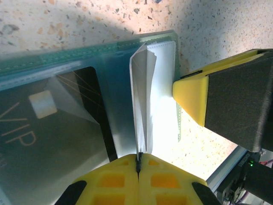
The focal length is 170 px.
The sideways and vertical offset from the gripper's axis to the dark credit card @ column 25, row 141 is 5.8 centimeters left and 1.7 centimeters up.
